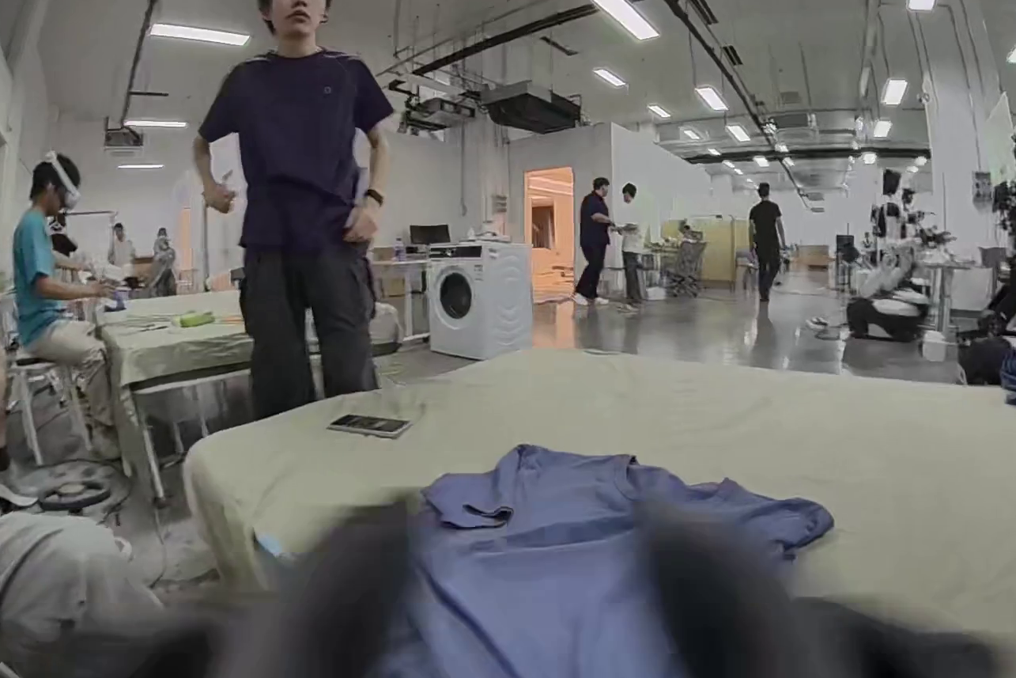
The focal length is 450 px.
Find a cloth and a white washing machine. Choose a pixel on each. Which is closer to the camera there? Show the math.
Cloth: at (297, 115), depth: about 96.4 cm
White washing machine: at (481, 280), depth: about 311.4 cm
Compare the depths: 96.4 < 311.4
Closer to the camera: cloth
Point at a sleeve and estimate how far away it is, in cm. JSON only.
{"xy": [371, 107], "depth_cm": 112.8}
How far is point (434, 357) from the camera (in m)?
3.279
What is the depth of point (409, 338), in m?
3.710
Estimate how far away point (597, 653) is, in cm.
28.8
